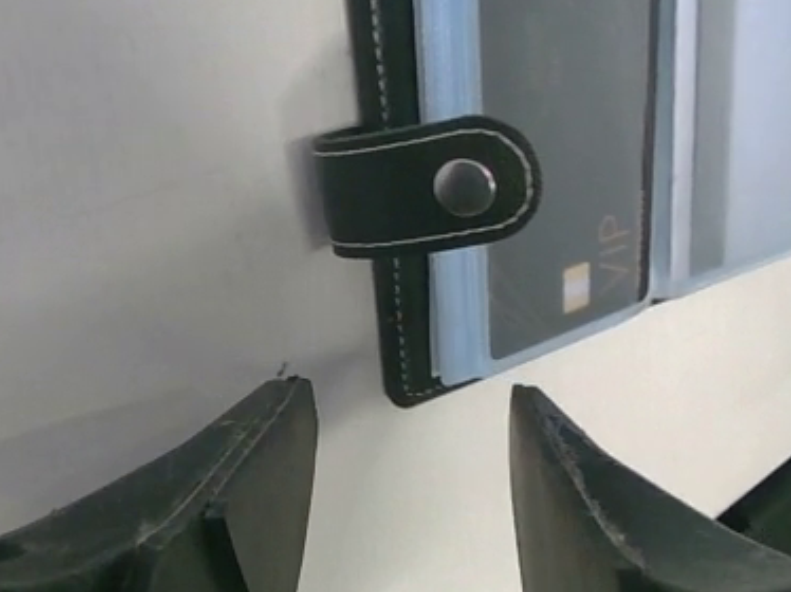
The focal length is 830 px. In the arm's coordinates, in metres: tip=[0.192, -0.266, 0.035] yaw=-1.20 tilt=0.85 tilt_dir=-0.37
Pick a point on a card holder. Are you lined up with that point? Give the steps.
Card holder: pixel (417, 191)
Where the gripper would land if it went straight down: (334, 349)
Offset right in the picture ≈ 0.001 m
Offset up in the picture ≈ 0.036 m
Picture right, in the arm's axes = (cos(yaw), sin(yaw)) = (cos(-1.20), sin(-1.20)) = (0.362, -0.932)
Picture up, in the arm's axes = (-sin(yaw), cos(yaw)) = (0.932, 0.362)
Move = offset right × picture right + offset up × picture up = 0.001 × (0.362, -0.932) + 0.036 × (0.932, 0.362) = (0.034, 0.012) m
Goal = tip + move = (0.192, -0.266) + (0.034, 0.012) = (0.226, -0.254) m
Length of the move = √(0.034² + 0.012²) = 0.036 m
Lined up (within 0.02 m)? 0.036 ≥ 0.02, so no
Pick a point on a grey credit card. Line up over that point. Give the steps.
Grey credit card: pixel (567, 9)
Where the gripper would land if it went straight down: (334, 349)
Offset right in the picture ≈ 0.051 m
Offset up in the picture ≈ 0.066 m
Picture right, in the arm's axes = (cos(yaw), sin(yaw)) = (cos(-1.20), sin(-1.20)) = (0.362, -0.932)
Picture up, in the arm's axes = (-sin(yaw), cos(yaw)) = (0.932, 0.362)
Move = offset right × picture right + offset up × picture up = 0.051 × (0.362, -0.932) + 0.066 × (0.932, 0.362) = (0.080, -0.024) m
Goal = tip + move = (0.192, -0.266) + (0.080, -0.024) = (0.272, -0.290) m
Length of the move = √(0.080² + (-0.024)²) = 0.084 m
Lined up before moving (within 0.02 m)? 0.084 ≥ 0.02, so no
